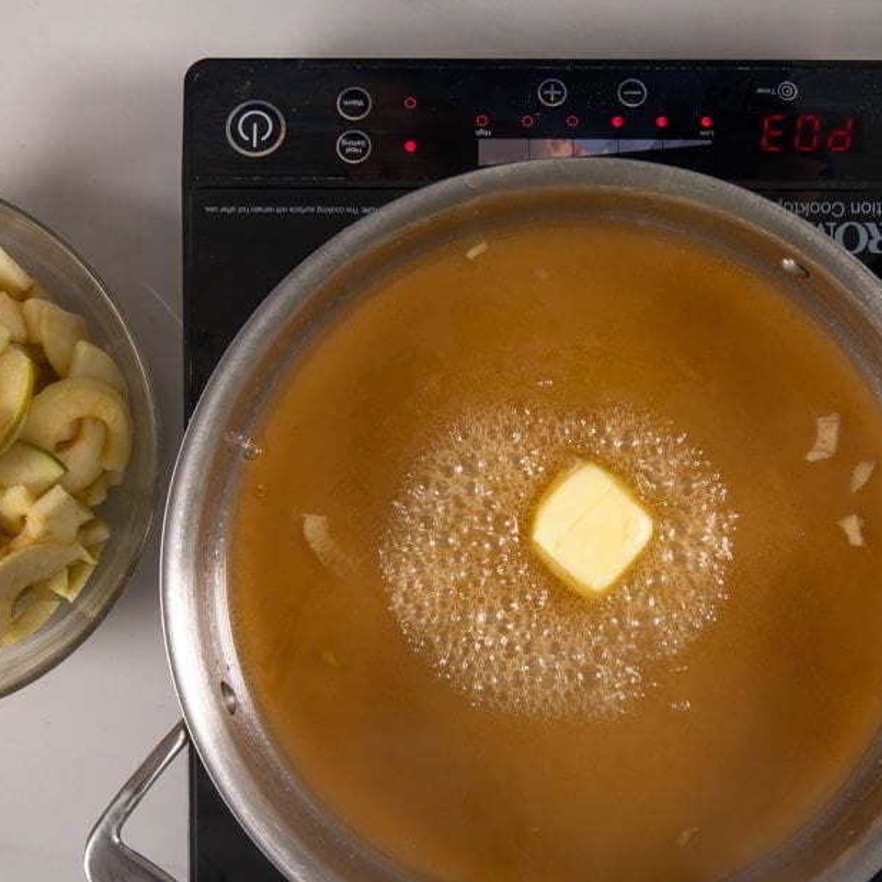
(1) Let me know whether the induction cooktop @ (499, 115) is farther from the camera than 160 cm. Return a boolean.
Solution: false
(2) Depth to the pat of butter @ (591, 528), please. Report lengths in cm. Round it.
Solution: The pat of butter @ (591, 528) has a depth from the camera of 61 cm.
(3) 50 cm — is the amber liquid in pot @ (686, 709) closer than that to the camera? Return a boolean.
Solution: false
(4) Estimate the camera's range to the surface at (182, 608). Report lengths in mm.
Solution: From the viewpoint of this photo, the surface at (182, 608) is 601 mm away.
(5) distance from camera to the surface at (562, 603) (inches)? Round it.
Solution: The distance from the camera to the surface at (562, 603) is 25 in.
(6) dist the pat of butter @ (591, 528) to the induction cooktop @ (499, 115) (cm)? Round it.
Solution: As the crow flies, the pat of butter @ (591, 528) to the induction cooktop @ (499, 115) is 18 cm.
